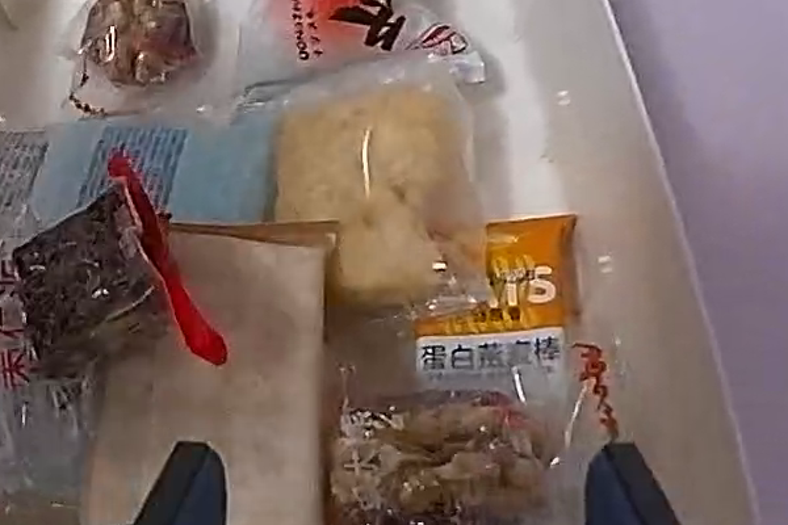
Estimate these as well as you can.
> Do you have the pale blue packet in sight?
Yes.
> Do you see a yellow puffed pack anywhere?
Yes.
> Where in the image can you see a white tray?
(611,80)
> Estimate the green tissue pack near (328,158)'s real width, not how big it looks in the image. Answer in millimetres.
Not in this picture.
